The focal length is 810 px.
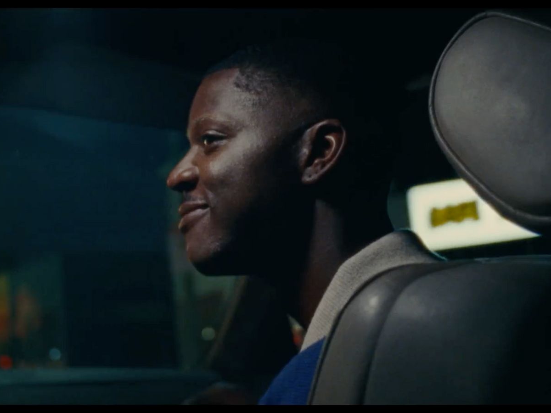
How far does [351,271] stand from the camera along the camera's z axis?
1.53 m

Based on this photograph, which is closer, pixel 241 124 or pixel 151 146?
pixel 241 124

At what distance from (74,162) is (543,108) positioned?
10.5 ft

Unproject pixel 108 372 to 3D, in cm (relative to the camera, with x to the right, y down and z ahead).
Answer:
(-68, 68, 328)

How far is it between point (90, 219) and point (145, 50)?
112 inches

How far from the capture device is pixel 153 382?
10.6 ft

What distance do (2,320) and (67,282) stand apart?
3.52ft

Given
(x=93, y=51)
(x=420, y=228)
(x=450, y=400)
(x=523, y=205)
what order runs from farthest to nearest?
(x=420, y=228) > (x=93, y=51) > (x=523, y=205) > (x=450, y=400)

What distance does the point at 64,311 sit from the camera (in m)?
4.14

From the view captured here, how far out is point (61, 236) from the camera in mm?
4196

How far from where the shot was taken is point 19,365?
3.94m

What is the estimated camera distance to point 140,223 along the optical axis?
977 cm

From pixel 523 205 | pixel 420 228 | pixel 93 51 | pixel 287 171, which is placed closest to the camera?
pixel 523 205

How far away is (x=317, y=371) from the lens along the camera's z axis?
130 centimetres

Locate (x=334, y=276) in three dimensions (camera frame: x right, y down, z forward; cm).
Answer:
(11, 13, 154)

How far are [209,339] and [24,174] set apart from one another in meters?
1.06

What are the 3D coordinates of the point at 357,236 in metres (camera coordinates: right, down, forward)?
(0.19, 0.07, 1.90)

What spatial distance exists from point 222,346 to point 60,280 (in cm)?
246

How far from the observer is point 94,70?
8.57 feet

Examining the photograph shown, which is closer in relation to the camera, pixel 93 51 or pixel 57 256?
pixel 93 51

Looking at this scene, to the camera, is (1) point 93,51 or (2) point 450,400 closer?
(2) point 450,400

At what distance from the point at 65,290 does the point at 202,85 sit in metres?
2.67

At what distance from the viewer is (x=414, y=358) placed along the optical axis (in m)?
1.19
